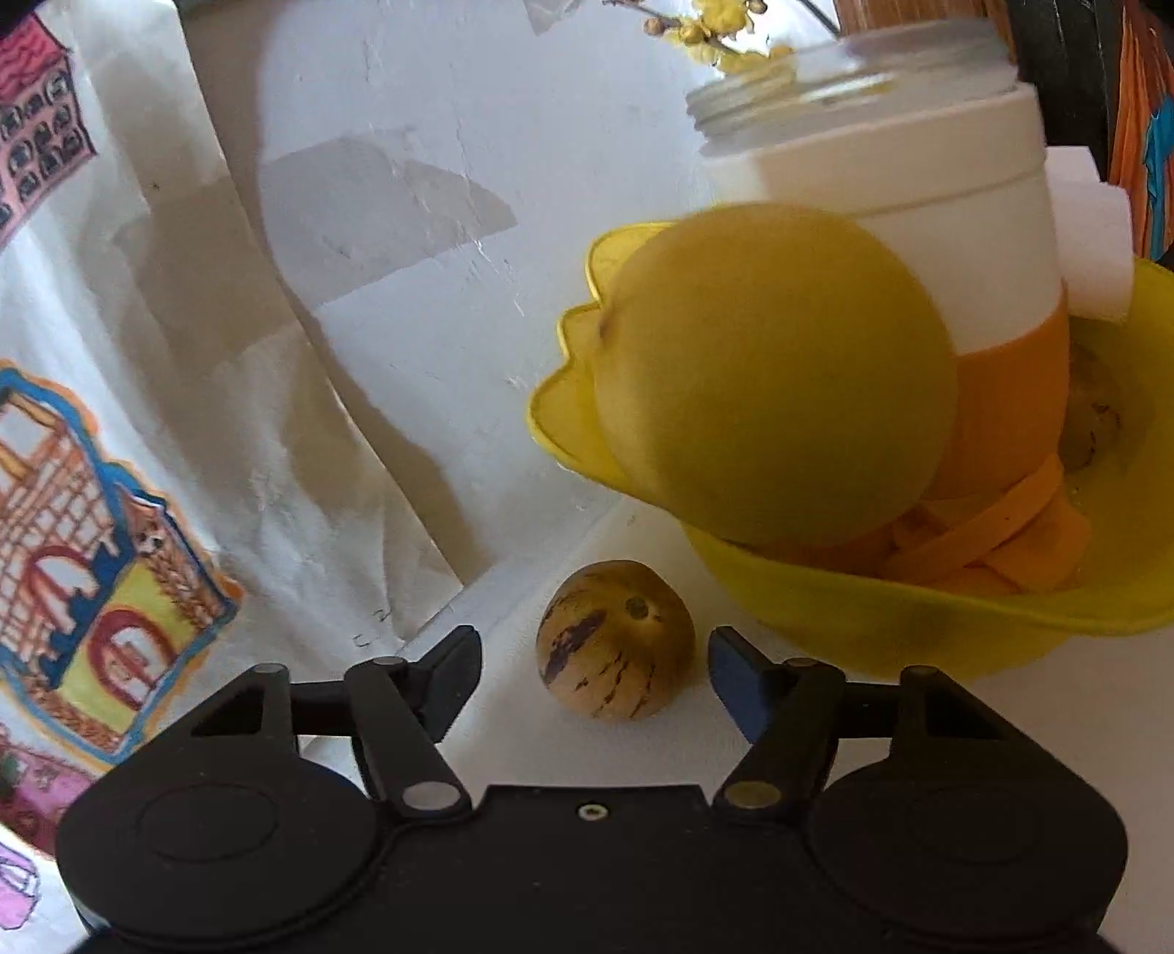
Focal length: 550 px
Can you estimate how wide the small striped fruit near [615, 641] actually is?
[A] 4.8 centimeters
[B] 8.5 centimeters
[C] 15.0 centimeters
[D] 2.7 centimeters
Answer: A
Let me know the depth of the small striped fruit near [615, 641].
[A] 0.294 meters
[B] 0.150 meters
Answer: B
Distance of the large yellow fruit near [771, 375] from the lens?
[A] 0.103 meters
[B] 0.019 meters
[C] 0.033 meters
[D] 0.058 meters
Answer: D
